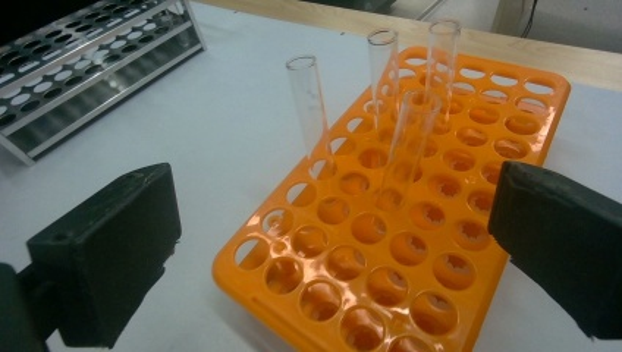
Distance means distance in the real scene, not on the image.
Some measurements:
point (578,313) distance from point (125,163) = 33.6 centimetres
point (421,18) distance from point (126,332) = 200.7 centimetres
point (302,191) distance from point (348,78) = 19.2 centimetres
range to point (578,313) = 6.4 centimetres
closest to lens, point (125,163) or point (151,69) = point (125,163)
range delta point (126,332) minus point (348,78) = -13.9 centimetres
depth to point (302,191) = 19.1 centimetres
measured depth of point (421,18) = 178.4 centimetres
